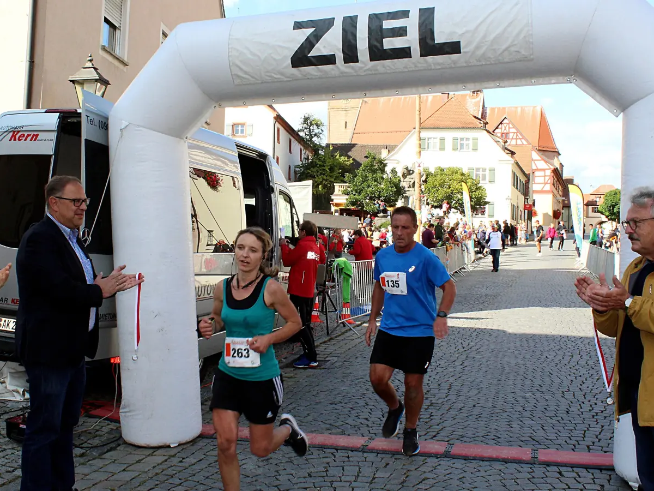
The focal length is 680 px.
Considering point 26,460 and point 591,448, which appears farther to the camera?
point 591,448

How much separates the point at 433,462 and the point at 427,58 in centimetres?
285

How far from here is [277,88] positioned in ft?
16.7

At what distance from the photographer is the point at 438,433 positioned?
18.4ft

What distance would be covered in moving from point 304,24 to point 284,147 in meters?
50.4

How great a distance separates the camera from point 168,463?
15.8 feet

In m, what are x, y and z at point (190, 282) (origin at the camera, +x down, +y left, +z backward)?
(0.30, 1.12, -5.46)

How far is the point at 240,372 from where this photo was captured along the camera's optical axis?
3.95 metres

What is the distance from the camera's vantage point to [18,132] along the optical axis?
6.07 metres

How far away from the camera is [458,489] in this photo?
4381 mm

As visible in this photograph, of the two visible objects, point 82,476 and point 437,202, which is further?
point 437,202

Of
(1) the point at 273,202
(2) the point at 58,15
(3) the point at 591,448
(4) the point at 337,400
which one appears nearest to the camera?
(3) the point at 591,448

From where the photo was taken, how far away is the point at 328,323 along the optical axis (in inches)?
453

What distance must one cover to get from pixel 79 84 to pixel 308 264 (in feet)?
13.3

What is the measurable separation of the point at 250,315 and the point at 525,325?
8.98m

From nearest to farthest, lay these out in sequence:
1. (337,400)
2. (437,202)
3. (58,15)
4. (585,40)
(585,40)
(337,400)
(58,15)
(437,202)

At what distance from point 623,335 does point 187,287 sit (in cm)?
331

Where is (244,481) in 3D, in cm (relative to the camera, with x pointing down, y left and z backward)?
(158, 55, -449)

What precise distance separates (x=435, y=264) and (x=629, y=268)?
1.94m

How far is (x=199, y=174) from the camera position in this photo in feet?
23.8

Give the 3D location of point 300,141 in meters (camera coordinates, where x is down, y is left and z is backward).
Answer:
(-9.20, 2.41, -59.78)

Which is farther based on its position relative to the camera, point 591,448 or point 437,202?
point 437,202

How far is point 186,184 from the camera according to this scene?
5524 mm
